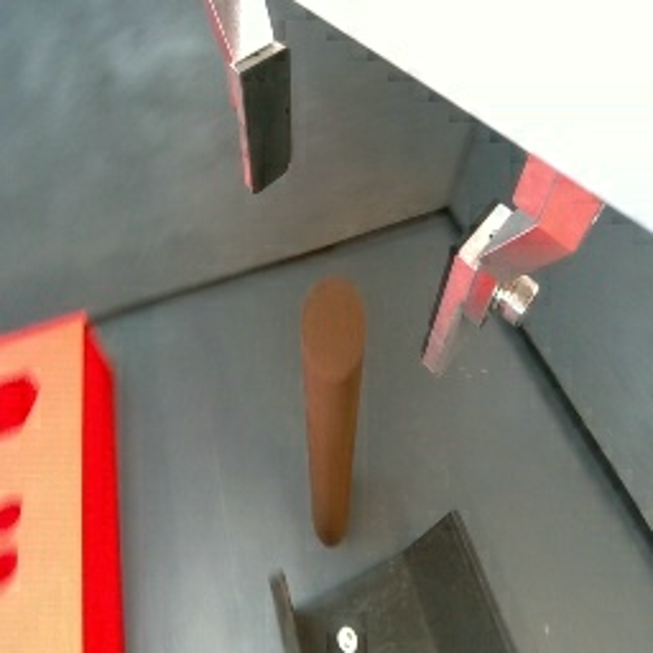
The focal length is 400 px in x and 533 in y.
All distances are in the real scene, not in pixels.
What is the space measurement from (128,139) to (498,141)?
31.7 centimetres

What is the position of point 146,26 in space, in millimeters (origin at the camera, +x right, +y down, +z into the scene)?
(-135, -178, 309)

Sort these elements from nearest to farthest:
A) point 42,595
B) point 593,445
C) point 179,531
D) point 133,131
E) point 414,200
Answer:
point 42,595 < point 179,531 < point 593,445 < point 133,131 < point 414,200

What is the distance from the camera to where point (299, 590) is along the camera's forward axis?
23.9 centimetres

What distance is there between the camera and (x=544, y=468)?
10.74 inches

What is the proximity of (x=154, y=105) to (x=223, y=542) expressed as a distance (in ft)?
0.835

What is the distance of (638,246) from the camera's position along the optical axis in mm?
272

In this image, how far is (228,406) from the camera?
0.298 metres

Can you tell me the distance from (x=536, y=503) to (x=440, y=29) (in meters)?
0.259

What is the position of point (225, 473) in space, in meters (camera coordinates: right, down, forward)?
(-0.064, 0.074, 0.274)

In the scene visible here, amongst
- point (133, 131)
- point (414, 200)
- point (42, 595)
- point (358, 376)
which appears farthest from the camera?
point (414, 200)

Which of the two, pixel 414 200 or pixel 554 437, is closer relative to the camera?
pixel 554 437

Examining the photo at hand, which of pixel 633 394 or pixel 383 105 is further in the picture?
pixel 383 105

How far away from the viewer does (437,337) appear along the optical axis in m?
0.124

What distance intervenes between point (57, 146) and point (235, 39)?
26.5 cm

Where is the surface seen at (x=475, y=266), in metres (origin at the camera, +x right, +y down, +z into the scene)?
(0.040, -0.012, 0.102)

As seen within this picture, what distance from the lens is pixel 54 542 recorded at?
205 millimetres

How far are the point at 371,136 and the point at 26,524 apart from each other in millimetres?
325

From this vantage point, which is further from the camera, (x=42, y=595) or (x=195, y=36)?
(x=195, y=36)

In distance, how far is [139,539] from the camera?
254 millimetres

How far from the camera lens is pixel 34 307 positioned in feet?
1.043

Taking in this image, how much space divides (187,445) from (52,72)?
0.235 m

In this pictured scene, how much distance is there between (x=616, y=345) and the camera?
271 mm
